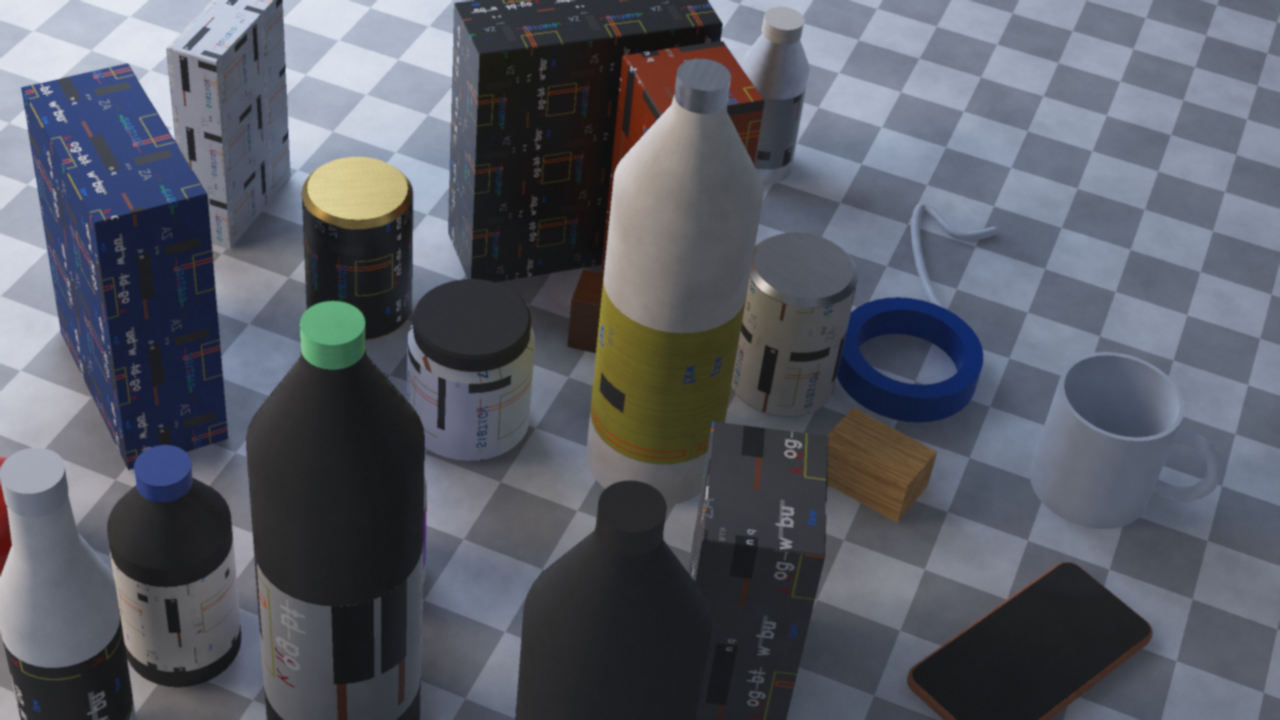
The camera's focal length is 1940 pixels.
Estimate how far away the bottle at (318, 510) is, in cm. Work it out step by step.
Real size ≈ 8.5 cm
Endpoints: (251, 510), (423, 510)
Size in pixels = 423 - 251 = 172 px
Distance from the camera = focal length * real size / size in pixels = 1940 * 8.5 / 172 = 95.9 cm
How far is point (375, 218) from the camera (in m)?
1.27
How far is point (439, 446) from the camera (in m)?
1.26
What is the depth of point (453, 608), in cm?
118.5
